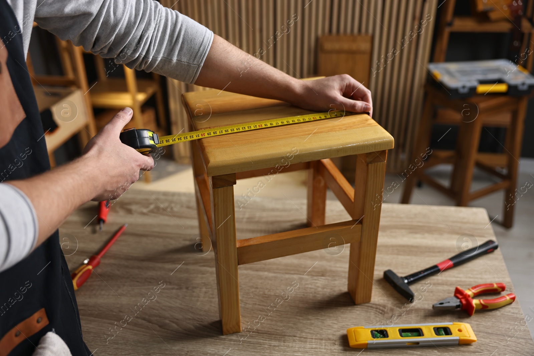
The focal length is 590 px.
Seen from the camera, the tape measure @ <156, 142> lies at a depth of 952 mm.
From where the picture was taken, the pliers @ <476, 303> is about 1060 mm away.
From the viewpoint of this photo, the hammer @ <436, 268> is 1152 mm away.
